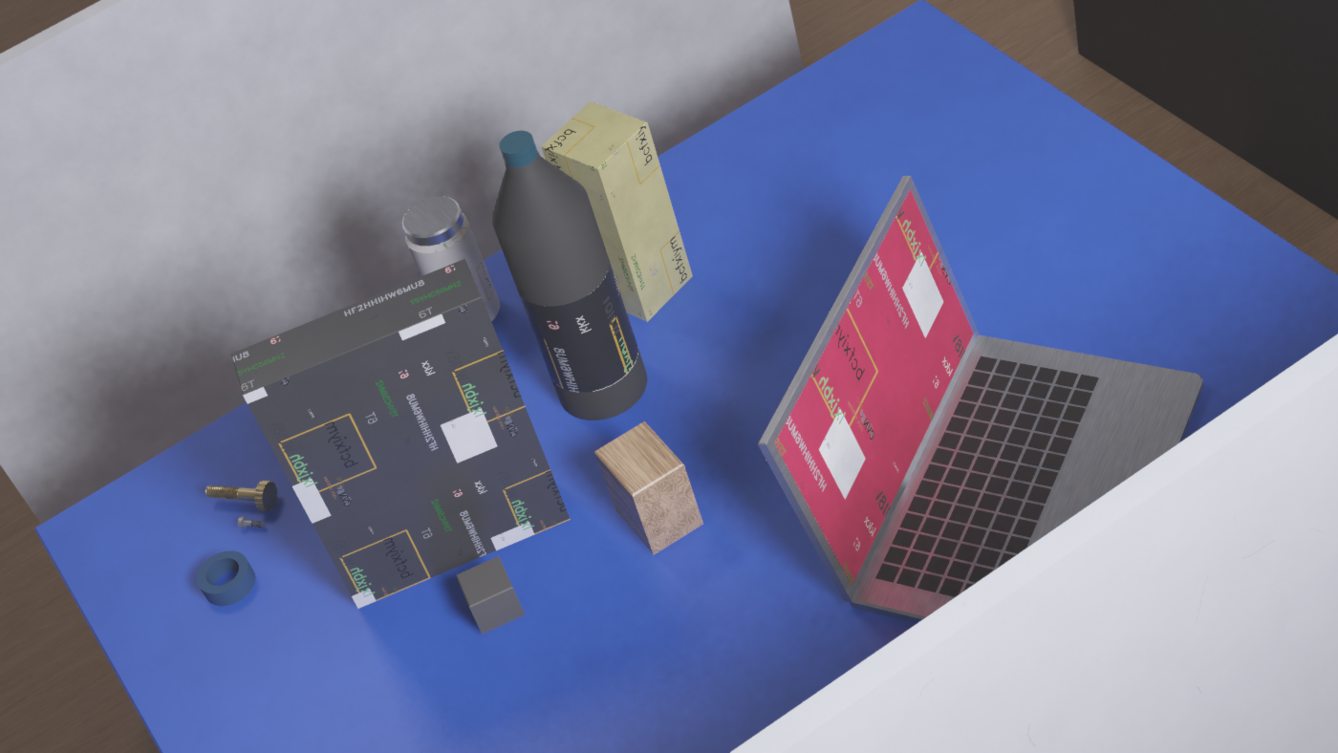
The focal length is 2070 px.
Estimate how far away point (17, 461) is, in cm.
238.7
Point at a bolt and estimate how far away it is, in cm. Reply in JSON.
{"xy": [259, 494], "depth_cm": 195.7}
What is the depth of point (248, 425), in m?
2.06
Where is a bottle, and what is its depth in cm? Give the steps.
Position in the image: (566, 284)
Edge pixels: (517, 289), (608, 259)
Span in pixels = √((608 − 517)² + (289 − 259)²) = 96 px
True span ≈ 8.5 cm
Distance = focal length × true span ÷ span in pixels = 2070 × 8.5 ÷ 96 = 183.3 cm
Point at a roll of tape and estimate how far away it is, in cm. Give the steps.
Position in the image: (221, 568)
Edge pixels: (203, 592), (250, 564)
Span in pixels = √((250 − 203)² + (592 − 564)²) = 55 px
True span ≈ 4.9 cm
Distance = focal length × true span ÷ span in pixels = 2070 × 4.9 ÷ 55 = 184.4 cm
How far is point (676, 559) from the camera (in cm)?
182.6
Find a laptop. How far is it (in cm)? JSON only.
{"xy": [949, 429], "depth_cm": 184.3}
